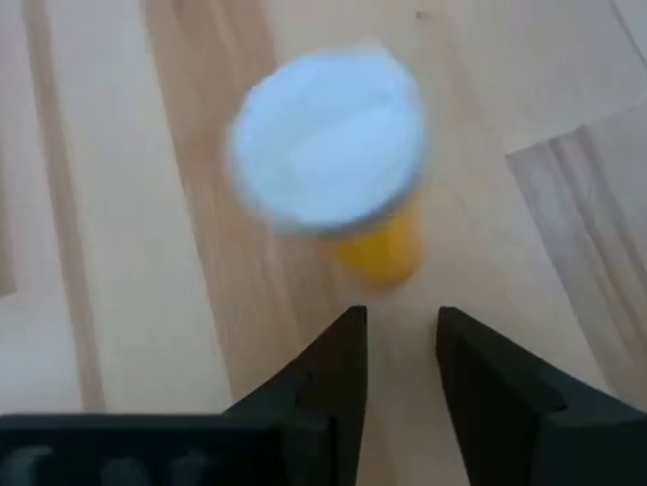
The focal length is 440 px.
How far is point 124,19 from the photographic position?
0.157 metres

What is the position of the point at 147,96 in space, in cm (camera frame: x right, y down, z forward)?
(-5.6, -4.7, 14.7)

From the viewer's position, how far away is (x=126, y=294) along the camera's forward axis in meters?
0.133

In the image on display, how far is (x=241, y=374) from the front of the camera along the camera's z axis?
11.9 cm

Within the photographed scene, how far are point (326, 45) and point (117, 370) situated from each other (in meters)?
0.113

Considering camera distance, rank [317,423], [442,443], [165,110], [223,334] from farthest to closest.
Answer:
[165,110], [223,334], [442,443], [317,423]

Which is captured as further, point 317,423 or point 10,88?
point 10,88

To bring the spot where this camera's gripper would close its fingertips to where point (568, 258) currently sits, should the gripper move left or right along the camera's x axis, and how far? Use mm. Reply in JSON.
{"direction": "right", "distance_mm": 40}

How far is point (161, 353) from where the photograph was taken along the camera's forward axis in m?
0.126

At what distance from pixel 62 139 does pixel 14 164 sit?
0.061ft

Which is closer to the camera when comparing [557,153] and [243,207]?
[557,153]

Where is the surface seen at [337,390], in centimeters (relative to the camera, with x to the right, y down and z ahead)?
(0.2, 2.3, 6.8)

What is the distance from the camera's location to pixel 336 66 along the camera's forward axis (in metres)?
0.061

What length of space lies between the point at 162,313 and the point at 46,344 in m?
0.038

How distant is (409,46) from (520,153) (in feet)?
0.152

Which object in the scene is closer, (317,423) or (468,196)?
(317,423)

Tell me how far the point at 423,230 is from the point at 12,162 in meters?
0.137

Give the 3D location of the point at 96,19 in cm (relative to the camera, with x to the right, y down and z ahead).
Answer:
(-7.8, -7.7, 16.0)

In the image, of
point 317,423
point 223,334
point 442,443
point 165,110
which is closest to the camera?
point 317,423

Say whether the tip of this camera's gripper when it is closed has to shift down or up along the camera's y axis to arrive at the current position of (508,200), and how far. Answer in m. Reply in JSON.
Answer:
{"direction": "up", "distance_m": 0.032}

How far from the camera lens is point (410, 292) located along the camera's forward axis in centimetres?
11.2

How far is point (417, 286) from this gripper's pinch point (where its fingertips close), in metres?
0.011

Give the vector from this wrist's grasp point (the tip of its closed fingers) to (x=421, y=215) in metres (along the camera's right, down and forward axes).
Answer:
(0.005, -0.028, 0.008)

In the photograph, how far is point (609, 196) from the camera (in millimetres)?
104

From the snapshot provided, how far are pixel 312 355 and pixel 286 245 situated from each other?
0.161 feet

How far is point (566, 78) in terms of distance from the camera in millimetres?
113

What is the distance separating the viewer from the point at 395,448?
0.341 feet
